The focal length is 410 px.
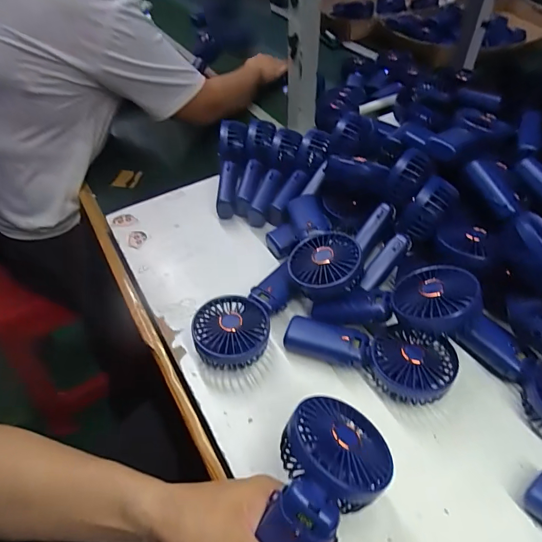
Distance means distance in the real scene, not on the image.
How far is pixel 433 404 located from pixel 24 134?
30.09 inches

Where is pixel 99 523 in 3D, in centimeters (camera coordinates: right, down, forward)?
(-13.3, 19.7, 31.7)

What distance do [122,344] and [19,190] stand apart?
0.51m

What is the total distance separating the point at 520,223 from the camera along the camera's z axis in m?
0.42

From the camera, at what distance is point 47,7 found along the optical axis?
2.095ft

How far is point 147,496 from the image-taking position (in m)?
0.31

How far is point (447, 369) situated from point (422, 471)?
0.333 ft

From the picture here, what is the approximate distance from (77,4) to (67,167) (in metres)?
0.27

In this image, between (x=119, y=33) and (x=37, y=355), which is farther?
(x=37, y=355)

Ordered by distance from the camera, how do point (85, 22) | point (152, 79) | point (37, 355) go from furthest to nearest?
point (37, 355) > point (152, 79) > point (85, 22)

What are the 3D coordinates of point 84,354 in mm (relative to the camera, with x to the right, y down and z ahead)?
(-513, 229, 1114)

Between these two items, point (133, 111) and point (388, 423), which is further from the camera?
point (133, 111)

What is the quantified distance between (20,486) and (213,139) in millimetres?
704

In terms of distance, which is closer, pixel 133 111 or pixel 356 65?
pixel 133 111

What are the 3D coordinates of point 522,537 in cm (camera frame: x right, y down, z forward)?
(22.0, 23.3, 36.1)

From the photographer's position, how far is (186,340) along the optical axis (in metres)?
0.50

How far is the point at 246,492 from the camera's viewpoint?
0.982ft

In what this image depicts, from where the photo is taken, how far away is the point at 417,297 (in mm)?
431

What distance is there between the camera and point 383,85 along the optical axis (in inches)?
40.43

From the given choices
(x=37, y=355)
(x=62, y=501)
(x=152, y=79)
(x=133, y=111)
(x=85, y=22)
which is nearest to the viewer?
(x=62, y=501)

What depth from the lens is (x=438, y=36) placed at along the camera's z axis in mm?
1258

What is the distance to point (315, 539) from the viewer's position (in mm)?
270

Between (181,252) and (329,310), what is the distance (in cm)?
24.8
